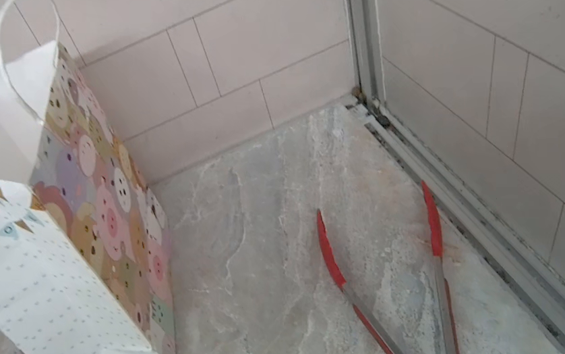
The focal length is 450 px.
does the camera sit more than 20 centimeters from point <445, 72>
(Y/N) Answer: Y
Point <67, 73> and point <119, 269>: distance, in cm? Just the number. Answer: 17.9
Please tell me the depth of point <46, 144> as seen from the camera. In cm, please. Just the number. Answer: 31.5
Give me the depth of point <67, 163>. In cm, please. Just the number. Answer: 34.1
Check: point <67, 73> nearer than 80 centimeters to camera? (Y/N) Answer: Y
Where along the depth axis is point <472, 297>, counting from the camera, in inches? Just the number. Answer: 18.3
